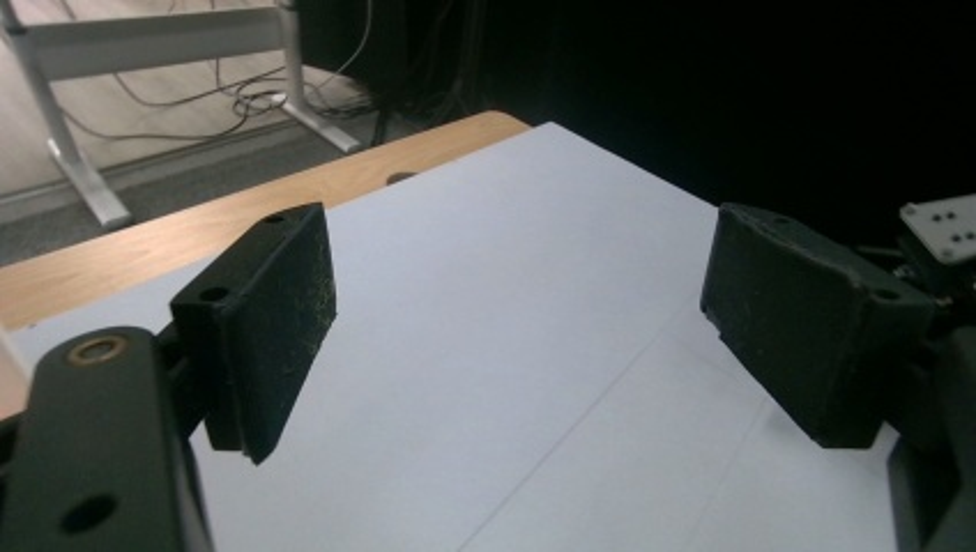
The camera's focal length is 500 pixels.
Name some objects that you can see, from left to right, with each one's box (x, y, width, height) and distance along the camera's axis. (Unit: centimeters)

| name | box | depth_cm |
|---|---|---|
| white metal table frame | [0, 0, 361, 230] | 135.4 |
| white paper sheet | [14, 124, 881, 428] | 37.9 |

